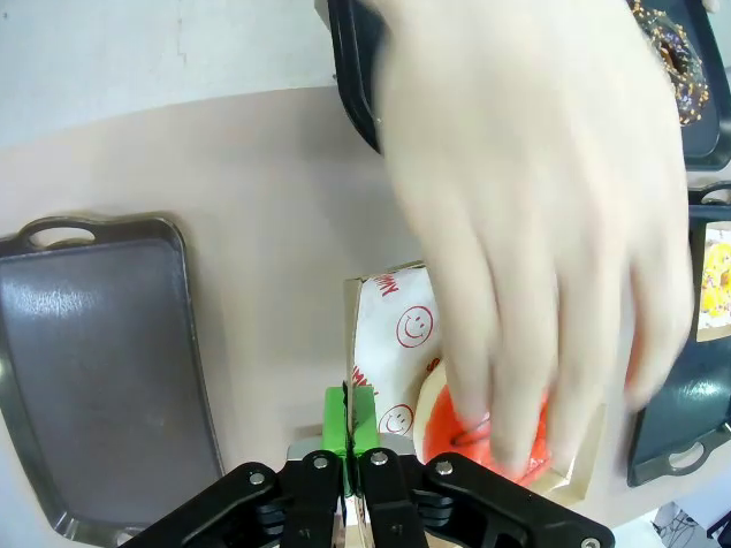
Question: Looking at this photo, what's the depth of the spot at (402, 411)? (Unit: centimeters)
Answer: 16 cm.

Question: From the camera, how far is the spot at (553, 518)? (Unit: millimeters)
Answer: 74 mm.

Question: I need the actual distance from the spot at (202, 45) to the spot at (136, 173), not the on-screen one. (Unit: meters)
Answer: 0.14 m.

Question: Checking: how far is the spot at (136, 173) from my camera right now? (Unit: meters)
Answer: 0.34 m.

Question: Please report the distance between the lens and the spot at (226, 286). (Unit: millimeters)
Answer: 368 mm.

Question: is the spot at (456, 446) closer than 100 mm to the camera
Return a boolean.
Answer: False

